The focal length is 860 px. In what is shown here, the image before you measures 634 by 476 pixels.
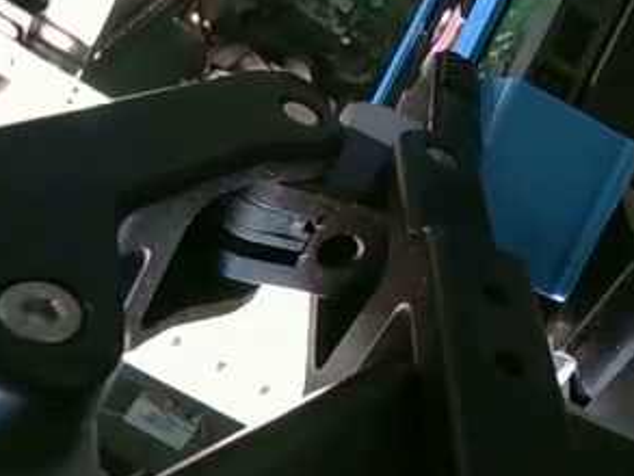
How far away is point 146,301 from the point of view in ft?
0.34

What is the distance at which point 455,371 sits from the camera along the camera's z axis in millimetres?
79

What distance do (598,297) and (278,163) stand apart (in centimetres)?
5.5

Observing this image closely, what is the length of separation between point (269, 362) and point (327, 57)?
0.29m

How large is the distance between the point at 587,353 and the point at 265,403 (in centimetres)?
62.3

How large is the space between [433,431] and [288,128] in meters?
0.05

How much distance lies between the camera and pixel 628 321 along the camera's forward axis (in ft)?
0.39

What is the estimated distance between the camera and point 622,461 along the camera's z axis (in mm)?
86

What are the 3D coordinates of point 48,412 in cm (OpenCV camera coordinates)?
(-2.0, 1.3, 7.1)

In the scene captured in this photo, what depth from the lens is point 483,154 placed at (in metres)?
0.12

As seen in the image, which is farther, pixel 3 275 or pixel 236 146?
pixel 236 146

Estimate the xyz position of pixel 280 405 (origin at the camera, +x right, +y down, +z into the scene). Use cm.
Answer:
(-2.8, 13.8, 72.7)

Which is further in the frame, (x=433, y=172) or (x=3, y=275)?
(x=433, y=172)

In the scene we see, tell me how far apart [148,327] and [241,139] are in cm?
2.5

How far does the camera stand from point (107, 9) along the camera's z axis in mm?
370

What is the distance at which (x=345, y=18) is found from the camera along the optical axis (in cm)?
49.2

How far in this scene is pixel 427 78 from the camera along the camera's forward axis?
0.14 metres

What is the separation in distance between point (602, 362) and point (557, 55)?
48 millimetres

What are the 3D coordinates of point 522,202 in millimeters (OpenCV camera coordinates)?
(31, -5, 125)

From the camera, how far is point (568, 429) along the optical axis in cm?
7.8
